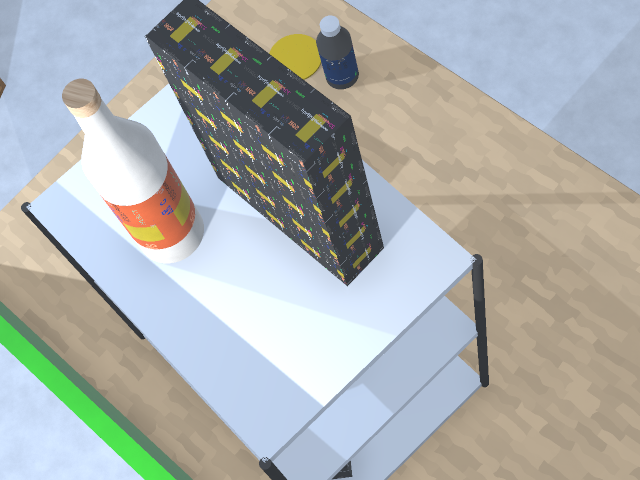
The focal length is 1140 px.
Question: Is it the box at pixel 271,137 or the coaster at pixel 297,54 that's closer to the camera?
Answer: the box

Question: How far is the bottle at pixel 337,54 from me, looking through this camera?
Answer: roughly 1.75 m

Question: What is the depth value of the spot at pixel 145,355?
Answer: roughly 1.71 m

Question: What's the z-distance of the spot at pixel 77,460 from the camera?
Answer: roughly 2.57 m

